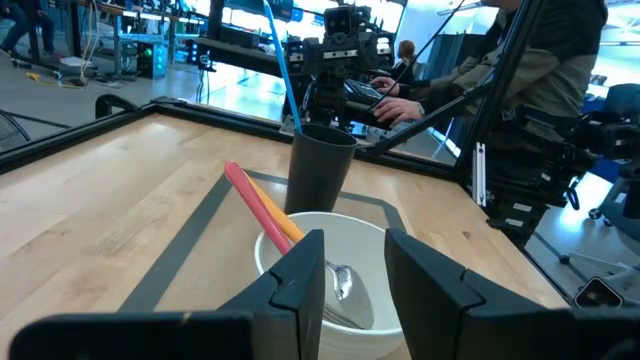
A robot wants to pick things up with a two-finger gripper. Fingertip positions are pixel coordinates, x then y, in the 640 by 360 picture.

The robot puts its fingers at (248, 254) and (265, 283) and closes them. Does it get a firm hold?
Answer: No

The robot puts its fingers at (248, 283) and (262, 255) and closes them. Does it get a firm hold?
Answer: No

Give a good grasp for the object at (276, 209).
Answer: [[239, 224], [280, 203]]

